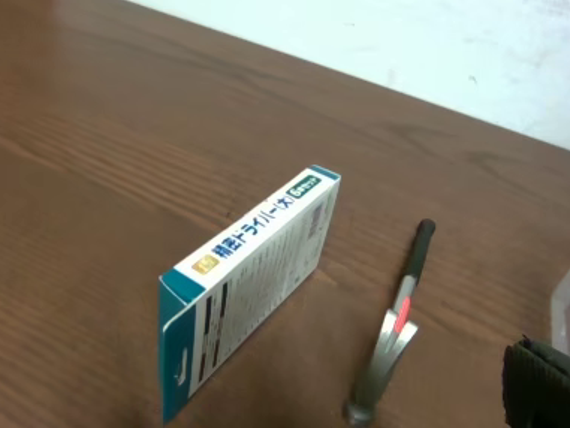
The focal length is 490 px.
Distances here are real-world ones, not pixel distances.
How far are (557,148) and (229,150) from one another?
0.394 m

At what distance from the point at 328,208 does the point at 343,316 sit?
7.2 centimetres

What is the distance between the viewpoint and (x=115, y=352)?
261 mm

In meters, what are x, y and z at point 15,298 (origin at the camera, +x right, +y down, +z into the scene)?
(-0.154, 0.048, 0.271)

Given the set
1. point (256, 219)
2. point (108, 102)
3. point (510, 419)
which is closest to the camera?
point (510, 419)

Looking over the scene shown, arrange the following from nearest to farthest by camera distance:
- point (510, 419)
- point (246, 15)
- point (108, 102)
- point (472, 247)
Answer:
point (510, 419) → point (472, 247) → point (108, 102) → point (246, 15)

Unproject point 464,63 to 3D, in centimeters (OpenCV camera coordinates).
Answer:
(20.6, -17.3, 56.1)

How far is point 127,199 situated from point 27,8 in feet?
1.234

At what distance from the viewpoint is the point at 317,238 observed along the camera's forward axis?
1.013ft

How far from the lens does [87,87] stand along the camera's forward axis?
1.504 ft

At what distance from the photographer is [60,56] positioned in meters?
0.493

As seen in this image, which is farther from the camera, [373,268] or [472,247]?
[472,247]

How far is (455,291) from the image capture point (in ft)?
1.169

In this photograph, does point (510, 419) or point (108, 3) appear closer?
point (510, 419)

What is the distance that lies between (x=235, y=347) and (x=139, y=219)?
0.124m

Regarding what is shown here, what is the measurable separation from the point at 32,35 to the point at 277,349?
1.491ft

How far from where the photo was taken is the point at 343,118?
0.519 m

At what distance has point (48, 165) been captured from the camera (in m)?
0.362

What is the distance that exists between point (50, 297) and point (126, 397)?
0.259 ft

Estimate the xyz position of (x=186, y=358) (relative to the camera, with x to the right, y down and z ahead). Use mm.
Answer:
(-45, 65, 221)

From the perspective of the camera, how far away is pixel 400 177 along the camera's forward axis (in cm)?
45.5

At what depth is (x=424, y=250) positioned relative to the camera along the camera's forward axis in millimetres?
372

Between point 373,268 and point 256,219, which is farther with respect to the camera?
point 373,268
